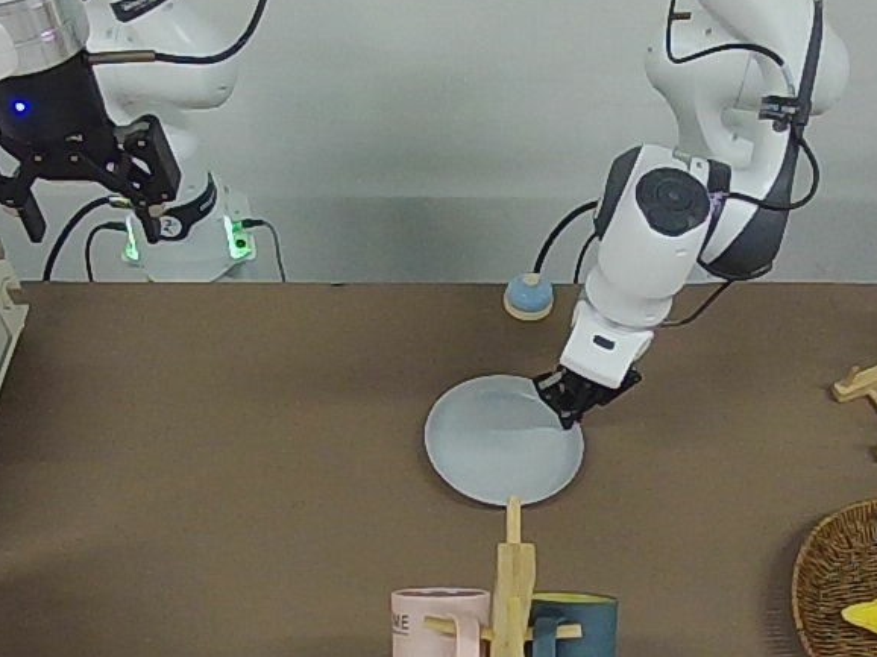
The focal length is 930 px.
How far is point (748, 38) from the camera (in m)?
0.869
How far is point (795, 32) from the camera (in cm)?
84.7
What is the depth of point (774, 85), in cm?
87.8
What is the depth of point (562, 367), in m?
1.021
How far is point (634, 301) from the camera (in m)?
0.881
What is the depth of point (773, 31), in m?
0.849
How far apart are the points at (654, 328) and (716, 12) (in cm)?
29.8
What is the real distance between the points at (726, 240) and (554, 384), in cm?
23.7
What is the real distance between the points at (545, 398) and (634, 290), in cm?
19.6
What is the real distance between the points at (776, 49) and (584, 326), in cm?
30.6
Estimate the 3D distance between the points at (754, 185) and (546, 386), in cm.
29.3
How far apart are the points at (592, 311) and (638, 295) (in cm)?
5.9
